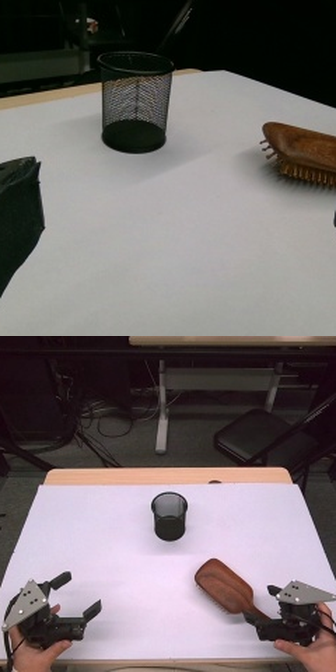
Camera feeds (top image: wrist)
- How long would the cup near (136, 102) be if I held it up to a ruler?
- 12.8 centimetres
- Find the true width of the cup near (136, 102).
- 7.5 centimetres
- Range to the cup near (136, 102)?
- 33.3 centimetres
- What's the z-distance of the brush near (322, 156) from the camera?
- 31.1 centimetres
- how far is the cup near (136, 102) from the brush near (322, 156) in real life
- 20.4 centimetres
